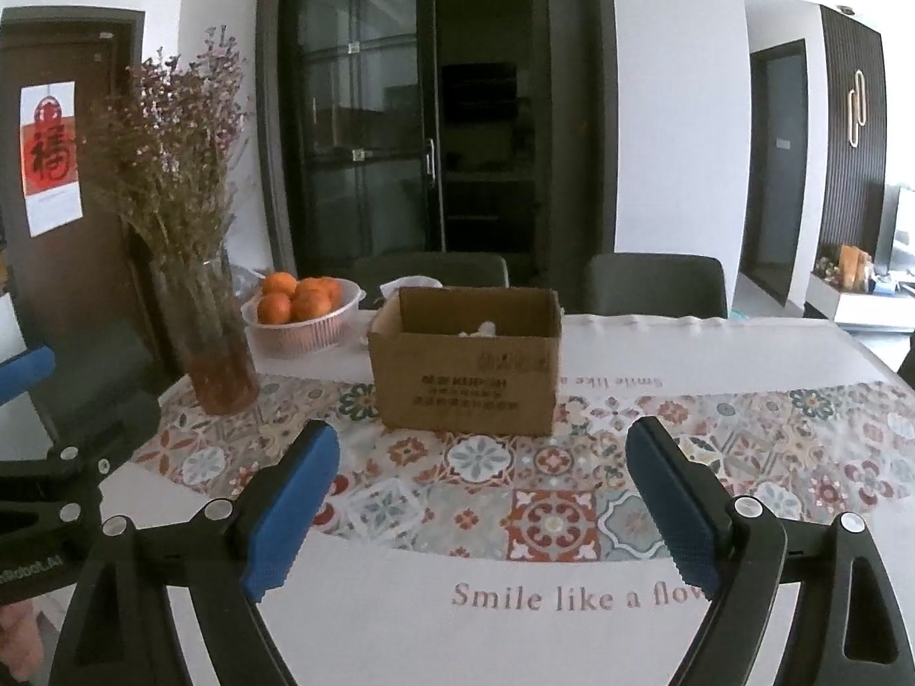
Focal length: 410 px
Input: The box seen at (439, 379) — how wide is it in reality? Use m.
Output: Best guess: 0.227 metres.
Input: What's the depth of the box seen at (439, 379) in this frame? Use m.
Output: Close to 0.498 metres.
